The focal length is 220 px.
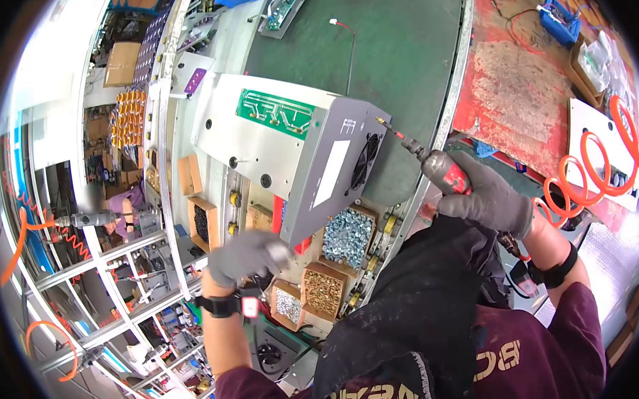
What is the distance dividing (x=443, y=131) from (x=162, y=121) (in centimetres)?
69.1

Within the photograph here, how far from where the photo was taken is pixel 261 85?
1.225 ft

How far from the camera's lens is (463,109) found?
36.8cm

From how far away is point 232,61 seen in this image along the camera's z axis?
0.650 meters

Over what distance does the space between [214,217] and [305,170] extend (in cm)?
78.5

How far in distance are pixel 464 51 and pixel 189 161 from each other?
1.073 metres

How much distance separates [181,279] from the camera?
0.735 m

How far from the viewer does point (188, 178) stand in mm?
912

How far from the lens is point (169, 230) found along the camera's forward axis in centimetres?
62.1

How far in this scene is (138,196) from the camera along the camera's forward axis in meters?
1.420

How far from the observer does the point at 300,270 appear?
32.43 inches

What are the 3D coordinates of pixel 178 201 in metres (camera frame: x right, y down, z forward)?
(-0.810, 0.014, 1.082)

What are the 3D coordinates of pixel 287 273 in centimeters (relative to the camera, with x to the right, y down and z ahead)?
(-13.2, 30.3, 86.2)

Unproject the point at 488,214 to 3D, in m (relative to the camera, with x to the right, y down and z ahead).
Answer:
(0.191, 0.017, 0.195)

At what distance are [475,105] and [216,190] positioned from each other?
0.912 meters

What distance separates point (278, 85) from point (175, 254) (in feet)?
2.297

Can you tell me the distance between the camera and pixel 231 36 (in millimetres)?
627

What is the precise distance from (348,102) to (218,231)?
2.756 feet
